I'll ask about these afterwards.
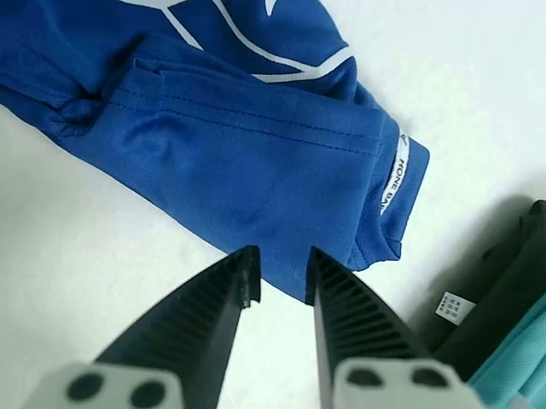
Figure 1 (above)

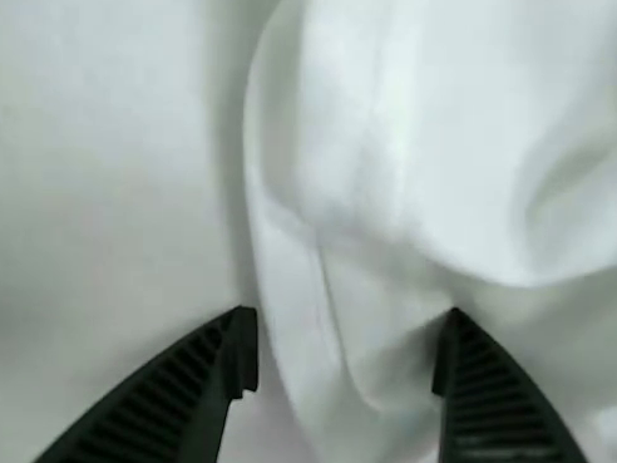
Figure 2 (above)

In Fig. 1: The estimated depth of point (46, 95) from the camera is 155 millimetres.
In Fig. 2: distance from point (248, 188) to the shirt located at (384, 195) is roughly 30 millimetres
